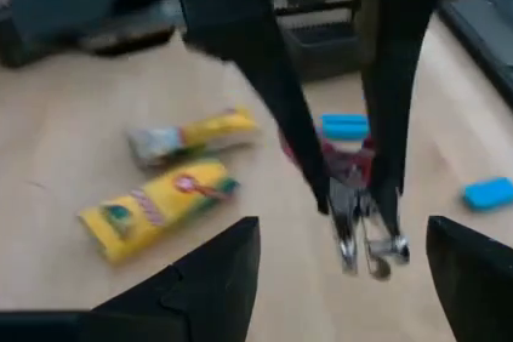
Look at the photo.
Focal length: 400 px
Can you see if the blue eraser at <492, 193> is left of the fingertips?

no

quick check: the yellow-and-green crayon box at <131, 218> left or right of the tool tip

left

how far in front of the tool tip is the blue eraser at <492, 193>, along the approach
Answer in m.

0.198 m

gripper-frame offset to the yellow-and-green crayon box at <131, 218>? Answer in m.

left 0.116 m / down 0.058 m / forward 0.114 m

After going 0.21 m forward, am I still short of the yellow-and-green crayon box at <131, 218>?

no

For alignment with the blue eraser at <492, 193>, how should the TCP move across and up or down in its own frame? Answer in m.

right 0.142 m / down 0.079 m

